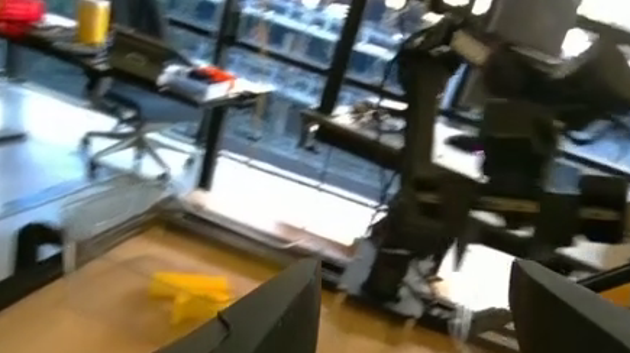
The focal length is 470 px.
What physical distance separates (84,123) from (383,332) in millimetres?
3688

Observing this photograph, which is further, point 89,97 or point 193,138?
point 193,138

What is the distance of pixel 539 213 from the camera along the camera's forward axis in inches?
15.43

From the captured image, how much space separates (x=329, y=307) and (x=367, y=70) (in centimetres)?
276.7

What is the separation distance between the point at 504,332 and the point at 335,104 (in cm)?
78.0

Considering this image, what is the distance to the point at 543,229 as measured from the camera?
387mm

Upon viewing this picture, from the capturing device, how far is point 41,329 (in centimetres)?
50.0

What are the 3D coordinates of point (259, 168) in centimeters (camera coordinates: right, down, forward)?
(-40.1, -5.6, 361.6)

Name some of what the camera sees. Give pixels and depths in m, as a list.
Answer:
- yellow block (194, 288): 0.586 m

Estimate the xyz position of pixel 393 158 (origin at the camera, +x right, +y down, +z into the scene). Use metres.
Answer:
(0.192, -0.043, 1.124)

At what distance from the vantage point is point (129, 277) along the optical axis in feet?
1.970

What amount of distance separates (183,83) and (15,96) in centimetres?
249.9

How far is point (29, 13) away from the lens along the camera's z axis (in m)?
2.301

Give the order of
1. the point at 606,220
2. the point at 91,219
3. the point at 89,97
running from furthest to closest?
the point at 89,97 > the point at 91,219 > the point at 606,220

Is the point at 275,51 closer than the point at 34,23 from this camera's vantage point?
No

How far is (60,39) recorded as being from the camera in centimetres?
223.8

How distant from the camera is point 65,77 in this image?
12.628ft

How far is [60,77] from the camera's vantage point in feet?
12.660
